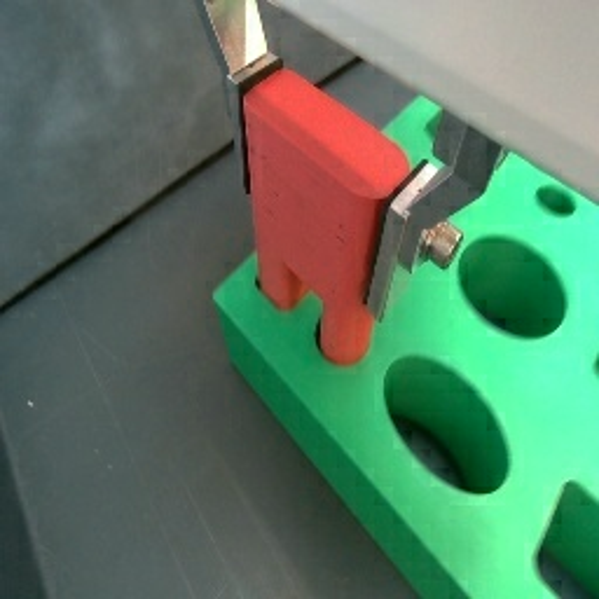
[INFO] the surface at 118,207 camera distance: 11.5 in.
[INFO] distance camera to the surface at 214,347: 9.4 in.
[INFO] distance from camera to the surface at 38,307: 10.3 in.
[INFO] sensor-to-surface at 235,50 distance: 5.3 in.
